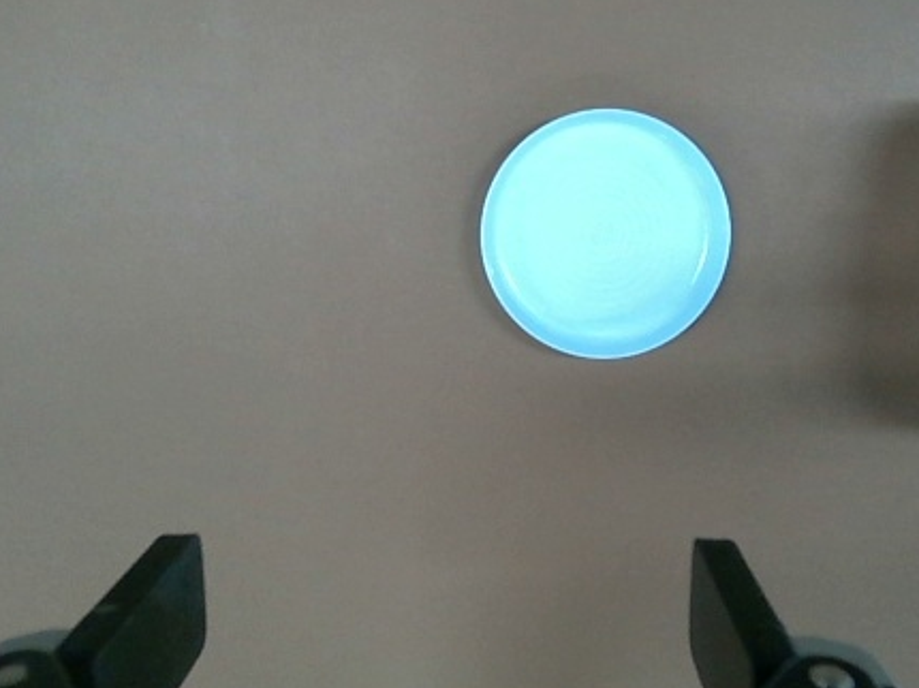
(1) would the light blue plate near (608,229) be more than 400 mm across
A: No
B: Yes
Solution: A
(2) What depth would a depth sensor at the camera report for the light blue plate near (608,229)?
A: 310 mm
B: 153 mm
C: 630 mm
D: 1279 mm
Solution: C
